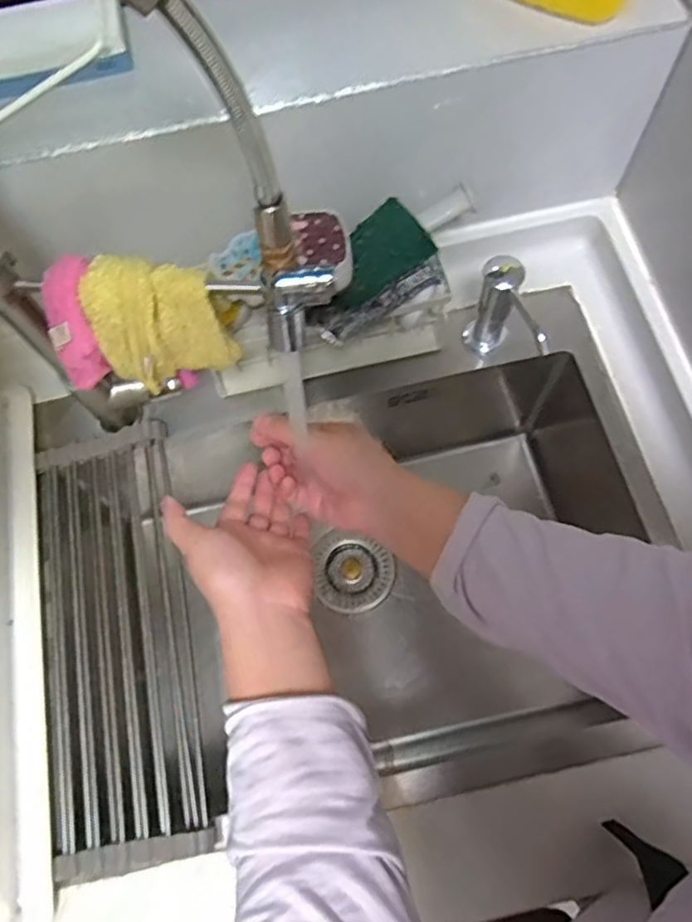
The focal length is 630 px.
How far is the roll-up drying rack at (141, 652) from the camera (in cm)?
57.3
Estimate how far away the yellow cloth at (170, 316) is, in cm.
46.6
